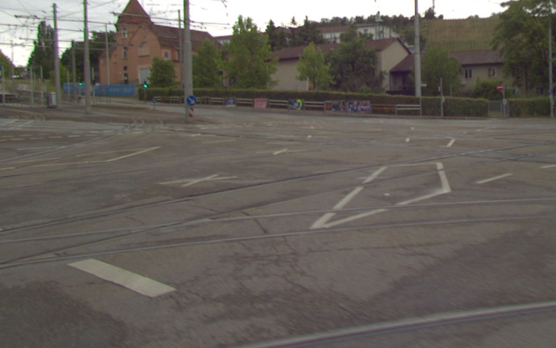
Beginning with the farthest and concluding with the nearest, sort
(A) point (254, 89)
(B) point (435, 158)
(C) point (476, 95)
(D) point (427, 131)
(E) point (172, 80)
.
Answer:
(E) point (172, 80) > (A) point (254, 89) > (C) point (476, 95) > (D) point (427, 131) > (B) point (435, 158)

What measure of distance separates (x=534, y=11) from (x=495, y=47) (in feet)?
35.3

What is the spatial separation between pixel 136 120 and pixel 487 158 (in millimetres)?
10402

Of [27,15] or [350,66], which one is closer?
[27,15]

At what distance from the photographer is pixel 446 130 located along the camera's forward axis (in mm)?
14913

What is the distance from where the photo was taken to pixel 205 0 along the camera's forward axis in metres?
31.4

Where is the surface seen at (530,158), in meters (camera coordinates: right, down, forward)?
(4.31, -0.24, 8.83)

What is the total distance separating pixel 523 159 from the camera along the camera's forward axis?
28.3ft

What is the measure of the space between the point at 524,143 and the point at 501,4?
52463 millimetres

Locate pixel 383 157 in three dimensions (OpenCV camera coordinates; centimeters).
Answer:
(173, -27, 877)

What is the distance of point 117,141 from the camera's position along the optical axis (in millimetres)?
10188

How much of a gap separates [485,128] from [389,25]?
59770 mm

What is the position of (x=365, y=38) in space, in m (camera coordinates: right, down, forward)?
(11.36, -17.05, 68.33)

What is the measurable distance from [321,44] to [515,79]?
28389 millimetres

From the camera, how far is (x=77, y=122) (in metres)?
14.9

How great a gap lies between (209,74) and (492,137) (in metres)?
54.0

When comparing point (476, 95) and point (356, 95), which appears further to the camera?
point (476, 95)

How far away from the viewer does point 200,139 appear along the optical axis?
1117cm

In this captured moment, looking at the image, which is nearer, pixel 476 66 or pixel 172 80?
pixel 476 66

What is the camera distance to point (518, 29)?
57.9m

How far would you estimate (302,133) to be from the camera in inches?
509

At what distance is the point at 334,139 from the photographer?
11414 mm

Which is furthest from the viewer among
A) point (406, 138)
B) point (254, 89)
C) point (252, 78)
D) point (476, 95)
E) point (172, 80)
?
point (172, 80)
